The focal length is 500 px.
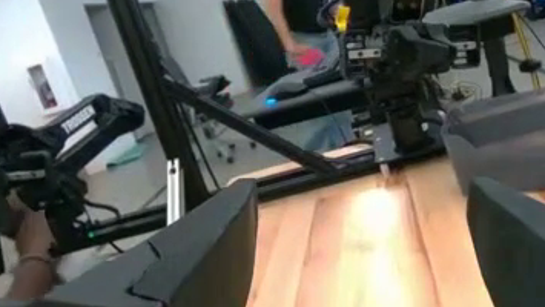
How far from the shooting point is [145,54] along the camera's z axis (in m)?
0.763

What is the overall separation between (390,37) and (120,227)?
0.577 metres

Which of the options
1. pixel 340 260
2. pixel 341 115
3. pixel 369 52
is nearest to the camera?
pixel 340 260

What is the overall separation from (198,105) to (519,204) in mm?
720

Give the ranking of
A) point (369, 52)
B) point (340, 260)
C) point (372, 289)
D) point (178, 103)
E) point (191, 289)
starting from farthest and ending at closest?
1. point (178, 103)
2. point (369, 52)
3. point (340, 260)
4. point (372, 289)
5. point (191, 289)

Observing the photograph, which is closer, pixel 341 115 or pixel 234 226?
pixel 234 226

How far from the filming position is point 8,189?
0.663 metres

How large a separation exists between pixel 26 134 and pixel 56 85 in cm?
444.1

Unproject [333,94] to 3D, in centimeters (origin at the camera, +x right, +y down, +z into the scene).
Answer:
(15.2, -14.5, 121.1)

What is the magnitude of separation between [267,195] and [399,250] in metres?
0.318

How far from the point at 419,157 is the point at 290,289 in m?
0.321

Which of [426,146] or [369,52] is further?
[426,146]

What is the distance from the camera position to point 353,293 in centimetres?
48.4

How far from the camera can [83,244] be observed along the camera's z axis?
911 millimetres

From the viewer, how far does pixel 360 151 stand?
0.824 m

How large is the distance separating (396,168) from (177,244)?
2.318ft

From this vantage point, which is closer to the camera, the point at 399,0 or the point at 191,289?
the point at 191,289

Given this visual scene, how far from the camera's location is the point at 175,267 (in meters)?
0.068

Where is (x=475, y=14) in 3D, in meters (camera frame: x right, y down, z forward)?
(0.467, -0.319, 1.088)

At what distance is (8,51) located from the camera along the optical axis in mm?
4729

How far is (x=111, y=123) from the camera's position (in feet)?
3.500

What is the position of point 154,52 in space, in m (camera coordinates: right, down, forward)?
(-0.178, -0.154, 0.770)

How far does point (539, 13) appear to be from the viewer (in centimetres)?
506.2
